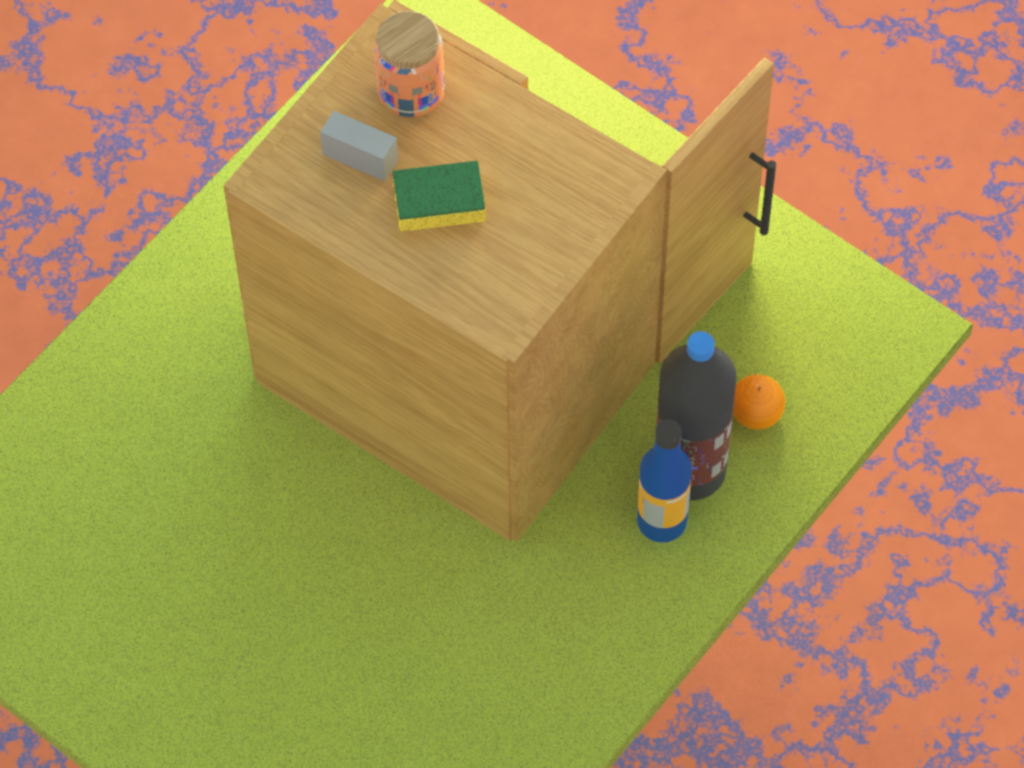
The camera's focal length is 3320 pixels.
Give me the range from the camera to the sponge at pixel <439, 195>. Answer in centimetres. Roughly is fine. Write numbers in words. three hundred sixty-two centimetres
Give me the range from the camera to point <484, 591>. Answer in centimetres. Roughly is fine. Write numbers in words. three hundred ninety-three centimetres
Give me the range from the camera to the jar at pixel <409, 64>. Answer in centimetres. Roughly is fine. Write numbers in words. three hundred sixty-two centimetres
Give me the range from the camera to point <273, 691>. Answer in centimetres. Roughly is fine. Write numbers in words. three hundred eighty-seven centimetres
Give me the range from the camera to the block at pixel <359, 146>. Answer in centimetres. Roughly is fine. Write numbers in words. three hundred sixty-four centimetres
